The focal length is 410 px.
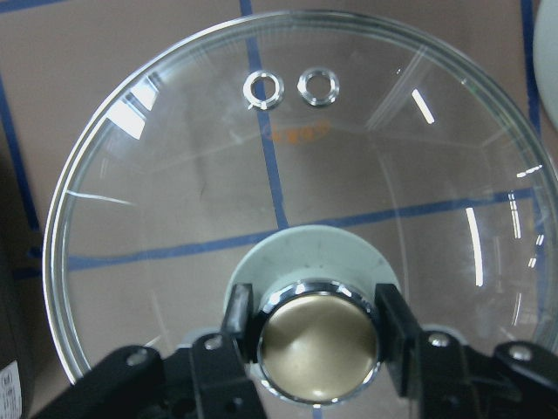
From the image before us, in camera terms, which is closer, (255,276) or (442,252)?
(255,276)

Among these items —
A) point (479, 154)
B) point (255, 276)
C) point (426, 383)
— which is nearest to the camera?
point (426, 383)

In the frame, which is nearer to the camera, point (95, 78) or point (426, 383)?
point (426, 383)

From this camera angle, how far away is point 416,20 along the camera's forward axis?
0.369 metres

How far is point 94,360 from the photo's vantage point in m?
0.198

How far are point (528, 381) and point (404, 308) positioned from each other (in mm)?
42

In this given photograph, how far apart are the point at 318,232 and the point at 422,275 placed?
0.869 feet

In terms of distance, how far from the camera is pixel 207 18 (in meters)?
0.371

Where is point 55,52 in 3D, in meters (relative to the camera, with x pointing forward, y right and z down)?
(0.378, -0.215, -0.144)

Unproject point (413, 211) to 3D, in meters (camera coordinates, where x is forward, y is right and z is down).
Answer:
(0.382, 0.119, 0.003)

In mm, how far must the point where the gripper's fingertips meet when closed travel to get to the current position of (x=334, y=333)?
29

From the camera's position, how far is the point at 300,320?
0.131 m

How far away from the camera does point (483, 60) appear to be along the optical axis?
14.77 inches

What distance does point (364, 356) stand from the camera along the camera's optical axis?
13.1 cm

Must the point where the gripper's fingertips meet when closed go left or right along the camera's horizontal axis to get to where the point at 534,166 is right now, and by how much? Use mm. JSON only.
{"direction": "right", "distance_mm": 110}

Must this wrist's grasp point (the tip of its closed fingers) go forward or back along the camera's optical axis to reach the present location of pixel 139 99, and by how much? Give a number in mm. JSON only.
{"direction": "forward", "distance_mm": 32}

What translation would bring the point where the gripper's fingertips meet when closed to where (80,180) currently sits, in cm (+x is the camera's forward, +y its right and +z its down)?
(3.1, -10.7, -5.2)

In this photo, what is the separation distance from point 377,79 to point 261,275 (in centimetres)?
23.8

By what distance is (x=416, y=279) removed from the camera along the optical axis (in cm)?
38.6

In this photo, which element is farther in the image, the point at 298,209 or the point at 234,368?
the point at 298,209

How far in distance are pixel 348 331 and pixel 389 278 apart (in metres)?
0.035

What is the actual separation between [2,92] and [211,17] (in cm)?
21.1

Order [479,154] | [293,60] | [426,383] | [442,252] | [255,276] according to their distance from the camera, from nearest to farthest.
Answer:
[426,383]
[255,276]
[293,60]
[479,154]
[442,252]

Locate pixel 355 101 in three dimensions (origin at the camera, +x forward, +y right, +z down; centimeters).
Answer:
(34.6, 5.9, -9.0)

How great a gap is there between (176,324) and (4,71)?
0.944 feet

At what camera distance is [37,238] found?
412mm

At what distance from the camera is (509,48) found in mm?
371
